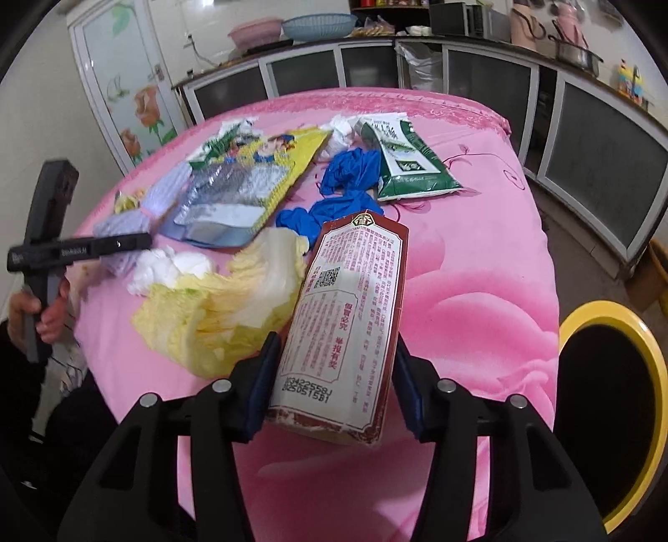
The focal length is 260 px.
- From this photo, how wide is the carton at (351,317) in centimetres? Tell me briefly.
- About 4.4 cm across.
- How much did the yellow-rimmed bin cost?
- The photo doesn't show what the bin cost, so I can't tell.
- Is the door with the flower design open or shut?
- The door with the flower design looks shut.
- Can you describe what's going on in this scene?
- A table with a pink floral cover stands in a kitchen, scattered with plastic packets, crumpled blue gloves, cabbage leaves and a box. Black gripper jaws reach in from the bottom around the box, while a hand on the left holds another black gripper-like device. Curved counters with grey-fronted cabinets run along the back.
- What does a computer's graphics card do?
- It processes and renders images so they can be shown on a display.
